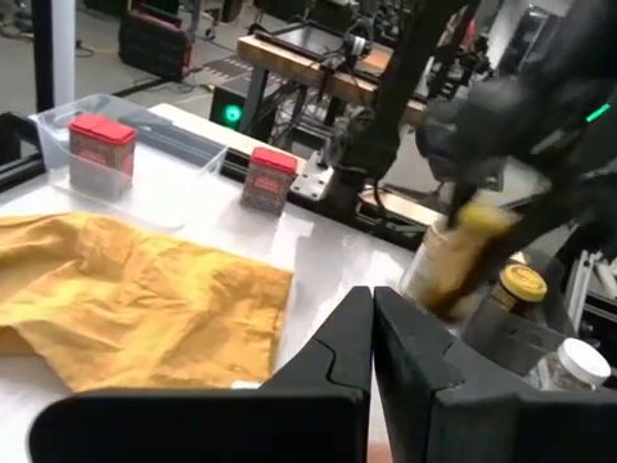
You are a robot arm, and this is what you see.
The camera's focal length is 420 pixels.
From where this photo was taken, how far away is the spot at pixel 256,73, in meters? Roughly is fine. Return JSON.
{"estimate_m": 1.66}
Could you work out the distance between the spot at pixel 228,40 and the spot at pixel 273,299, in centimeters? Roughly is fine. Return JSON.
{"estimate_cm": 510}
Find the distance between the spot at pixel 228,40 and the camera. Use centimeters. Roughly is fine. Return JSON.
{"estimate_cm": 492}
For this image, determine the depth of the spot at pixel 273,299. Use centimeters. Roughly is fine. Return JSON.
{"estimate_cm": 46}
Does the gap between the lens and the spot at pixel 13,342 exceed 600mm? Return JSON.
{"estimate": false}
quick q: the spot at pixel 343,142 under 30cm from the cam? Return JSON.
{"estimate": false}
